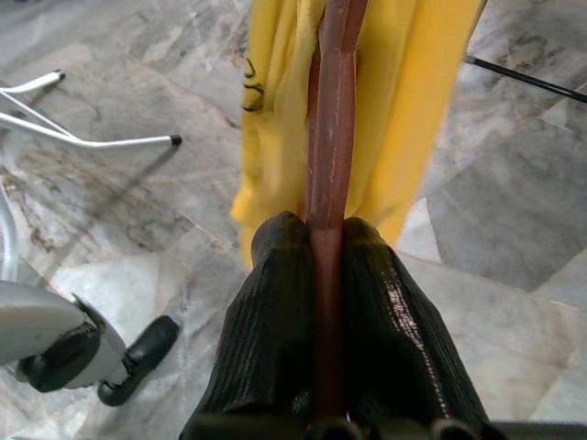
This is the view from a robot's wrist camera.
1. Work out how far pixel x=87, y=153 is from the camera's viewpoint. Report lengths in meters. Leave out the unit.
1.01
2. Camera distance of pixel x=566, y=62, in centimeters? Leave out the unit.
105
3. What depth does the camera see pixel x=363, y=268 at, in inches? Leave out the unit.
3
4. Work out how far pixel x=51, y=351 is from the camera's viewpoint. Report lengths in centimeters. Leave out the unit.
41
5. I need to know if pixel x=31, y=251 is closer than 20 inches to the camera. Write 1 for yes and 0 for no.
0
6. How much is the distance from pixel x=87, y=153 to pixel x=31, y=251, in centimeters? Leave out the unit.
29
